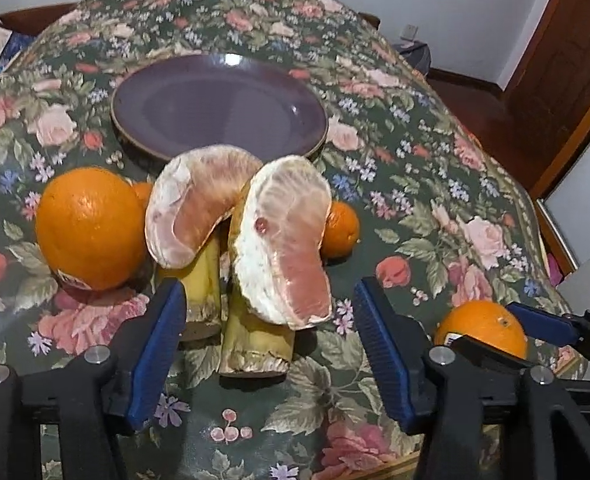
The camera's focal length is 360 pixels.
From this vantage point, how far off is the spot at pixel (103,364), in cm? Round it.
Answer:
Depth: 7 centimetres.
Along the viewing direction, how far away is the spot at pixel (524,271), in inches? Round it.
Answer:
12 inches from the camera.
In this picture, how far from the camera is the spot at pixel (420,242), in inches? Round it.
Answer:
It's roughly 11 inches from the lens.
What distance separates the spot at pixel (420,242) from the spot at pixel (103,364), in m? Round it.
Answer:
About 0.24 metres, straight-line.
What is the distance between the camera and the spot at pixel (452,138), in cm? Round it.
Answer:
About 41 centimetres from the camera.
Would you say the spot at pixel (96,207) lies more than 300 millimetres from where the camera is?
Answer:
No.
